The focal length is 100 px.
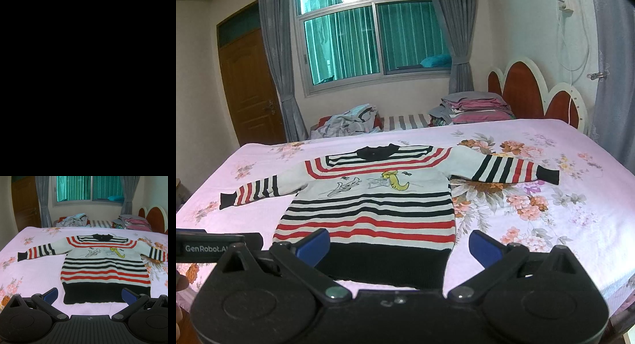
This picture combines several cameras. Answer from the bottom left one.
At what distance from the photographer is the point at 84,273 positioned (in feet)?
1.360

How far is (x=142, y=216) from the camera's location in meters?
1.687

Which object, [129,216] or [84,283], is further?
[129,216]

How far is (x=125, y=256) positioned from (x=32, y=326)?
54.1 centimetres

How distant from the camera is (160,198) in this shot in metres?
1.053

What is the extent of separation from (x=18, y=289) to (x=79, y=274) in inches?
11.32

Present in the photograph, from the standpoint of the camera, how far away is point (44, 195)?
1.621 metres

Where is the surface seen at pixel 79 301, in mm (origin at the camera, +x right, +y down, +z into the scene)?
(-18, 143, 315)

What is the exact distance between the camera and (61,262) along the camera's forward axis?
0.486 meters

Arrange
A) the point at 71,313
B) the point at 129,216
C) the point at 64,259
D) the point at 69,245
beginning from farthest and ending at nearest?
the point at 129,216 → the point at 69,245 → the point at 64,259 → the point at 71,313

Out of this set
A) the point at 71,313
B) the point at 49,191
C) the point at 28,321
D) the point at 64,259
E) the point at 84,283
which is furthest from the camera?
the point at 49,191

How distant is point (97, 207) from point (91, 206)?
0.140 metres

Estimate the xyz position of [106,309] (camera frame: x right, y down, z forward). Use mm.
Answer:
(72, 162, 286)

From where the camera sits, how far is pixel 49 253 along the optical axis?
21.21 inches

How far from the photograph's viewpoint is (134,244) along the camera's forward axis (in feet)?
2.037

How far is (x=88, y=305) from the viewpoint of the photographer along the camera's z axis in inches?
11.92

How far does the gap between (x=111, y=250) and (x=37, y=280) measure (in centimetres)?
43.5

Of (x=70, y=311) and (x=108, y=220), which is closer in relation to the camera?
(x=70, y=311)

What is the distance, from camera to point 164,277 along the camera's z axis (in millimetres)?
369

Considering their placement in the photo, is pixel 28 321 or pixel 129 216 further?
pixel 129 216

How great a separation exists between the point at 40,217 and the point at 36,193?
0.624 metres

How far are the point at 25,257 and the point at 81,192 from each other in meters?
2.008

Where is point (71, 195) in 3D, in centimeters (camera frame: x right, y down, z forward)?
(-30.9, -148.1, 186.9)
